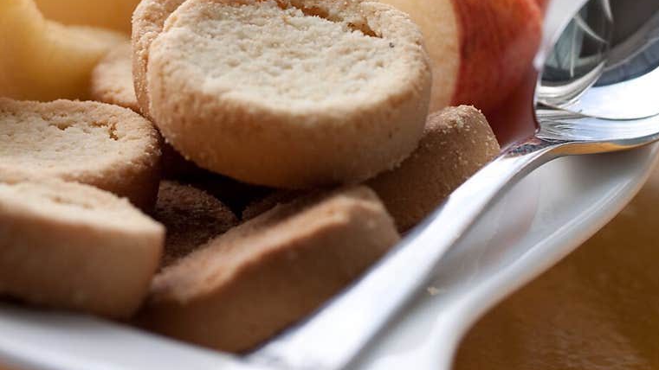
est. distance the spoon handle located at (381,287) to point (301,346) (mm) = 15
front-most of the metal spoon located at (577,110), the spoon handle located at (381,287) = spoon handle
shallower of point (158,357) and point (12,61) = point (158,357)
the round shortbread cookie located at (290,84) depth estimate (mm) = 307
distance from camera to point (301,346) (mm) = 279
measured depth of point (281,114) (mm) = 297
